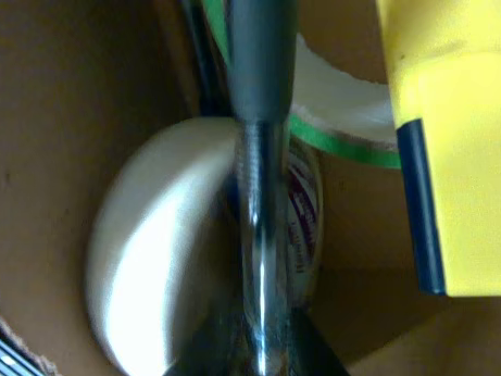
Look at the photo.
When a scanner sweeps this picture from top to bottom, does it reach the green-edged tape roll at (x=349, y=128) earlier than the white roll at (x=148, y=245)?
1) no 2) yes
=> 2
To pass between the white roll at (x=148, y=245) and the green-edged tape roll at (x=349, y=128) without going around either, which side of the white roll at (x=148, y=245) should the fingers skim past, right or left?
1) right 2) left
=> 1
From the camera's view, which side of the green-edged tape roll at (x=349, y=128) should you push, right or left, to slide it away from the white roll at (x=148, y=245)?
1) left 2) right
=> 1
